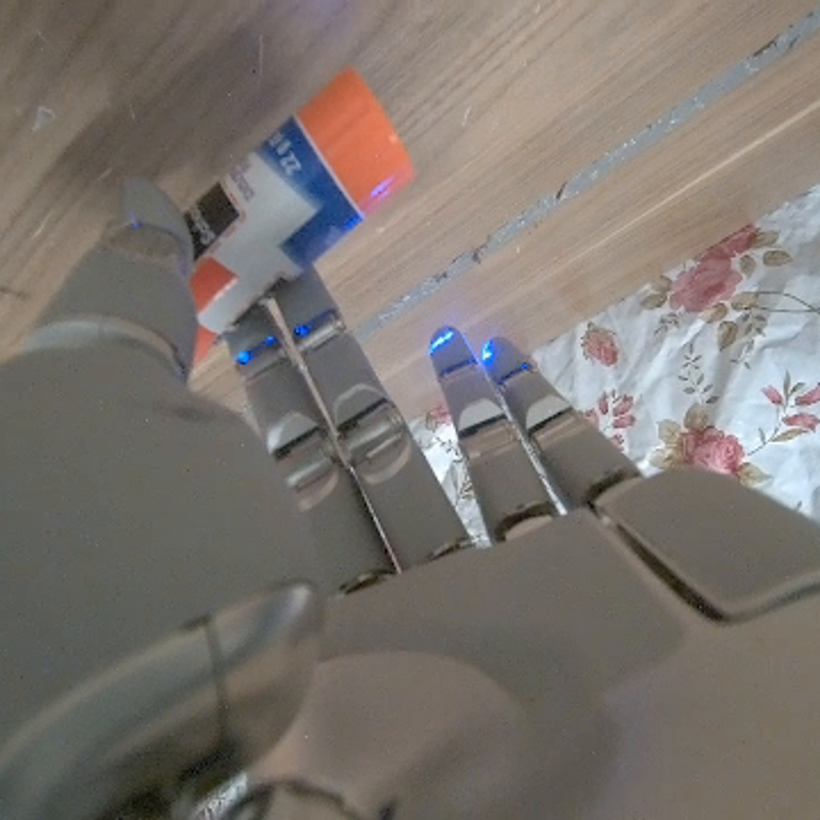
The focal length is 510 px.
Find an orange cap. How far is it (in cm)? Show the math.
Position in the image: (345, 121)
Opposite edges: (328, 161), (389, 121)
Apparent size = sqrt((389 - 328)**2 + (161 - 121)**2) = 73 px
Actual size ~ 1.6 cm
Distance from the camera = focal length * actual size / apparent size = 510 * 1.6 / 73 = 11.2 cm
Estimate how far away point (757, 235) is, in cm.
47.3
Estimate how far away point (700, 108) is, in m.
0.274
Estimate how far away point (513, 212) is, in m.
0.290
